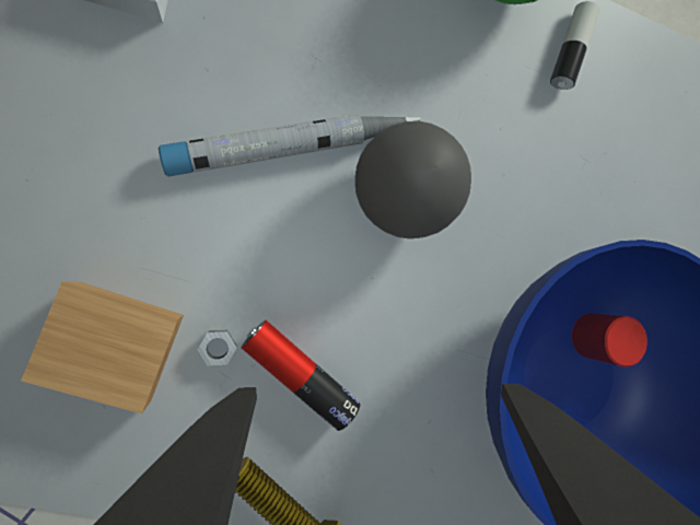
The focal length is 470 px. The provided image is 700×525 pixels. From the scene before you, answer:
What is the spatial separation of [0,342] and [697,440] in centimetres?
36.1

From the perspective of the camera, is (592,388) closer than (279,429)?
No

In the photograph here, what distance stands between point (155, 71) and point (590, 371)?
0.956 ft

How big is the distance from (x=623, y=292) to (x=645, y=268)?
0.02 meters

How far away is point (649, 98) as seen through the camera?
30.2 centimetres

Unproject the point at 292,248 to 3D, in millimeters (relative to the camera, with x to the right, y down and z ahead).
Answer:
(-30, -7, 248)

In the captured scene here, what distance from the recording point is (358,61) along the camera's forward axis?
0.851ft

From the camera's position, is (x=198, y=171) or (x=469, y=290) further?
(x=469, y=290)

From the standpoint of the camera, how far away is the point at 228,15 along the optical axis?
0.24 meters

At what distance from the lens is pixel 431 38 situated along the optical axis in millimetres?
270

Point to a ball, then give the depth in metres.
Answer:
[412, 179], 0.206 metres

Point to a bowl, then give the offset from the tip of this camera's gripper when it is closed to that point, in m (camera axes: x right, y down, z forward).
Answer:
(603,394), offset (0.143, 0.040, 0.141)

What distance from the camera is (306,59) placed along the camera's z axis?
0.25m

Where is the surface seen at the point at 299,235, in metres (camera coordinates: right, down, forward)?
(-0.027, -0.014, 0.249)

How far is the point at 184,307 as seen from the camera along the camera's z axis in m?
0.23

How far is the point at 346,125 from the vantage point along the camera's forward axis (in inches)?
9.49

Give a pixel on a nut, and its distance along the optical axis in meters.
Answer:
[211, 358], 0.229 meters

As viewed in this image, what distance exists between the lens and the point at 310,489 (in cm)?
24.7

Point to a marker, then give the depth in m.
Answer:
(271, 142), 0.232 m

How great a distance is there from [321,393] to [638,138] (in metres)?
0.25

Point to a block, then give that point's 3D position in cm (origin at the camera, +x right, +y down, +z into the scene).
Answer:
(103, 347), at (-10.7, 3.7, 20.6)

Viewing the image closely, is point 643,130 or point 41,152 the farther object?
point 643,130

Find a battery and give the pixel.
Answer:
(301, 375)
